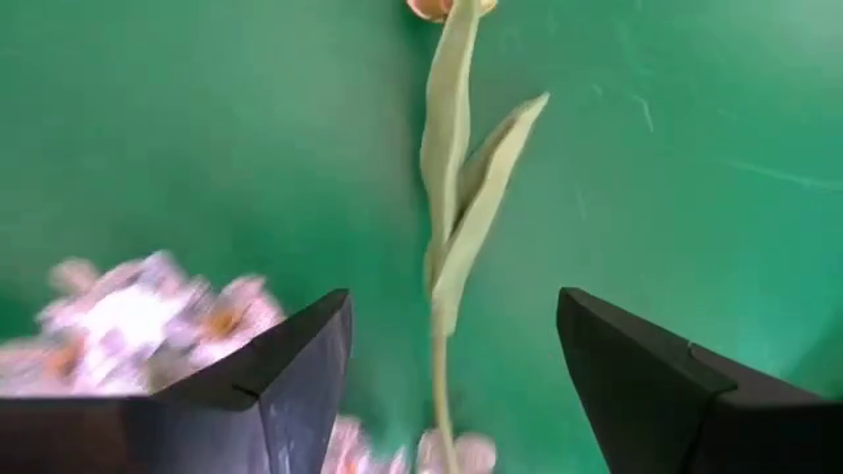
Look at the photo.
Fingertips to the white spray @ (145, 316), what's the distance? Answer: Approx. 11.2 centimetres.
